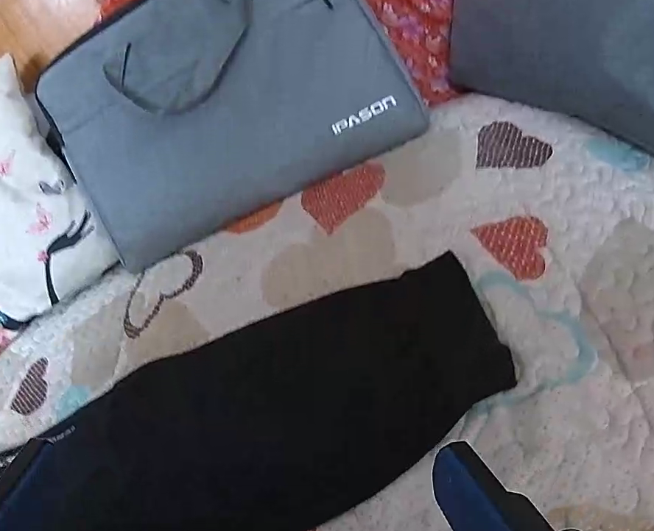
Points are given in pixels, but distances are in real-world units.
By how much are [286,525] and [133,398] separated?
0.16 meters

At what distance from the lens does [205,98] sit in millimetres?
442

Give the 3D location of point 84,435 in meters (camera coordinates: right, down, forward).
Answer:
(-0.190, 0.135, 0.304)

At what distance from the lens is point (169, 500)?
0.22m

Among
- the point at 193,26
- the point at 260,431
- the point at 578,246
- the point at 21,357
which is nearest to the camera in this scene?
the point at 260,431

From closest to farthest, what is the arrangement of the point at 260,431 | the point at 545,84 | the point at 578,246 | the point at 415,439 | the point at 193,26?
the point at 415,439, the point at 260,431, the point at 578,246, the point at 545,84, the point at 193,26

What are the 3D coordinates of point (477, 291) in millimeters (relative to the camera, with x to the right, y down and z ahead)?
(97, 15, 279)

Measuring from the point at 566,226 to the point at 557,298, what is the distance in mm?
66

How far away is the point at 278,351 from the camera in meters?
0.28

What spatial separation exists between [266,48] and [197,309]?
0.905 ft

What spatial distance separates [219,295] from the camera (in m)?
0.38

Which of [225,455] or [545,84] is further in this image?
[545,84]

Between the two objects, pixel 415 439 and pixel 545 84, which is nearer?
pixel 415 439

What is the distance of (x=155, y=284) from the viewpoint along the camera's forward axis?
0.45 meters

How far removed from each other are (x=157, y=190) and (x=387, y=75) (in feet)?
0.89

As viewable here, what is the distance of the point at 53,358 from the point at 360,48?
18.88 inches

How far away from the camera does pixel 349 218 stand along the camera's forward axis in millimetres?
389

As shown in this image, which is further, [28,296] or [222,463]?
[28,296]

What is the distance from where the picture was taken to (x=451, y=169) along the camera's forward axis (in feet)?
1.24

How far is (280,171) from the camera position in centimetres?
45.2

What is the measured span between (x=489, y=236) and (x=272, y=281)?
174 millimetres

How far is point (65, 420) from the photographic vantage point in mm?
345

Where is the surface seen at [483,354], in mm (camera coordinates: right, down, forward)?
(84, 45, 227)
